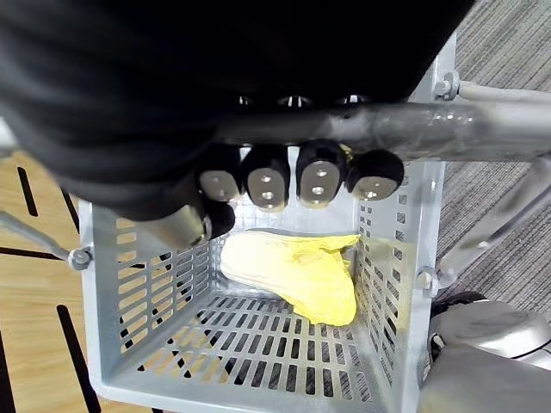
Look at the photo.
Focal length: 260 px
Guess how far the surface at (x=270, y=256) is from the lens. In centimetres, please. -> The surface at (x=270, y=256) sits about 36.7 cm away.
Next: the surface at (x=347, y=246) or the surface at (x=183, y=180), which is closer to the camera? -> It's the surface at (x=183, y=180).
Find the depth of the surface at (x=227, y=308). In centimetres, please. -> I'd estimate 34.2 cm.
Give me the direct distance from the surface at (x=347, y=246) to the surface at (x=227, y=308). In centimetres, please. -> The distance is about 17.9 cm.
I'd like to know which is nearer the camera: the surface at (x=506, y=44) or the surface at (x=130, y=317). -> It's the surface at (x=130, y=317).
